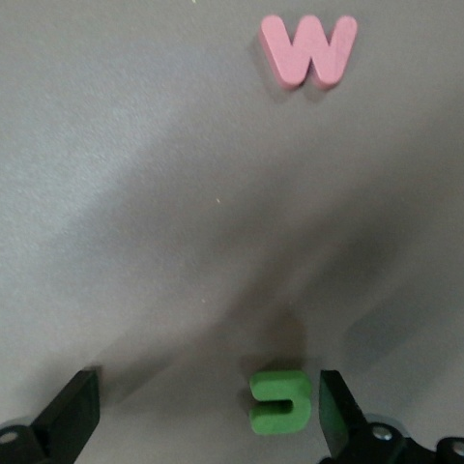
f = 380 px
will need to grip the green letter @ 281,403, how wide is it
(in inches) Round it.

approx. 1 inch

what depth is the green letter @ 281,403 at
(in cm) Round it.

approx. 16 centimetres

